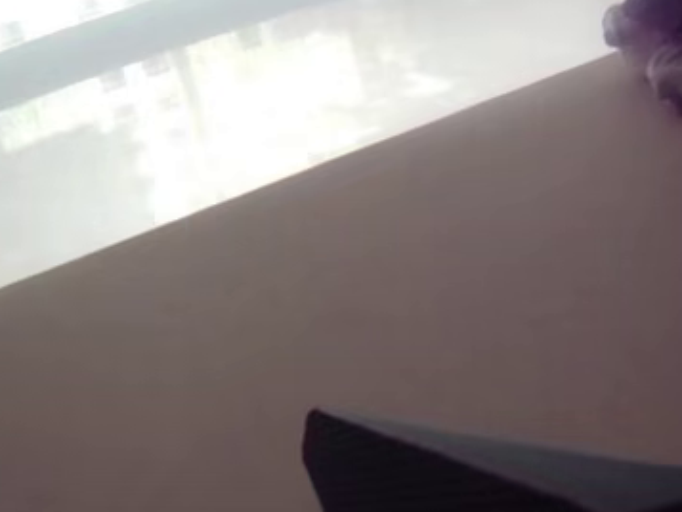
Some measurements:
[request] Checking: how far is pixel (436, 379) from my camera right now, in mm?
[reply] around 311 mm
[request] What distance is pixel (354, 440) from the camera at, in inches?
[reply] around 3.8 in
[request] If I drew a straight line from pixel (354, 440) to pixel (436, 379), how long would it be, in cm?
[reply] around 22.1 cm
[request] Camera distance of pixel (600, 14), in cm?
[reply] around 97.0 cm
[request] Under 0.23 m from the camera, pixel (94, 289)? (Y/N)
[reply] N
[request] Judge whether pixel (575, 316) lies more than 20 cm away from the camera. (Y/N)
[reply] Y
